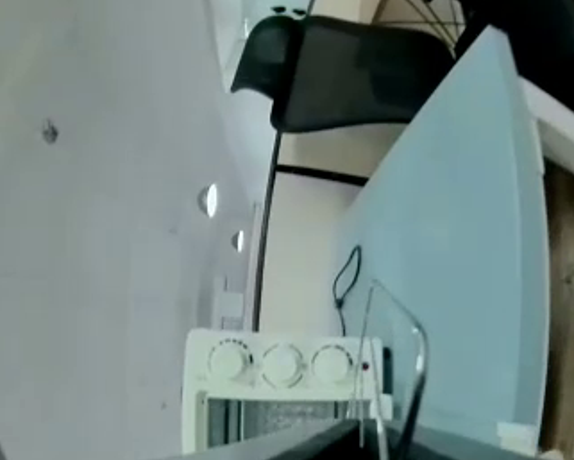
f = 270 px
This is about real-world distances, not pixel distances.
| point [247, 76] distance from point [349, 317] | 780 mm |
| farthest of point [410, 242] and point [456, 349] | Point [410, 242] |
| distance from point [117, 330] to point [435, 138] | 4362 mm |
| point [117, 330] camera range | 3523 mm |
